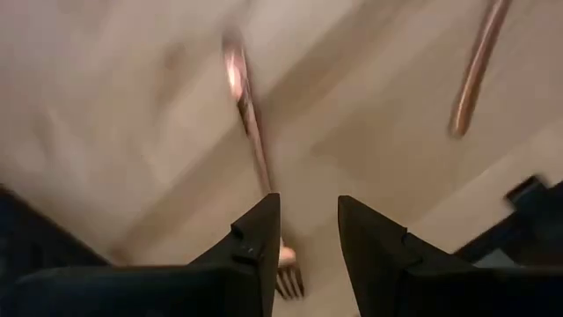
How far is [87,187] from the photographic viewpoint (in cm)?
20.7

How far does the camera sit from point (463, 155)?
0.21 m

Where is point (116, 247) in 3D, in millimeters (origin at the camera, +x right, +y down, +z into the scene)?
(-134, 69, 226)

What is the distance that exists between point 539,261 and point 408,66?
21.0 centimetres

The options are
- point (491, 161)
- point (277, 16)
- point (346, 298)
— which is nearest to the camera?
point (277, 16)

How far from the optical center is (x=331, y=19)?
0.17 metres

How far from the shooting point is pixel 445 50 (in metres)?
0.18

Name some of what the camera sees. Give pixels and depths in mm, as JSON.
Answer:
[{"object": "copper fork", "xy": [251, 132], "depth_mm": 197}]

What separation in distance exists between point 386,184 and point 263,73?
0.396 ft

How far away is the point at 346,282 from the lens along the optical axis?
0.24 metres

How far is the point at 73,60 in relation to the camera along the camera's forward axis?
17.8 cm

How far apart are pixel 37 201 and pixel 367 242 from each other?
24.5cm

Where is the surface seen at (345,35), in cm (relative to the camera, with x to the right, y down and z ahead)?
(3.8, -7.9, 17.8)

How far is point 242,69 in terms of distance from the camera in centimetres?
18.3

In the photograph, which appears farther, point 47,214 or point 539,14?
point 47,214

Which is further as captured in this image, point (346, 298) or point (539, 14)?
point (346, 298)

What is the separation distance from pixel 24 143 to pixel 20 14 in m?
0.08

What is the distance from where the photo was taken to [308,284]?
0.24m
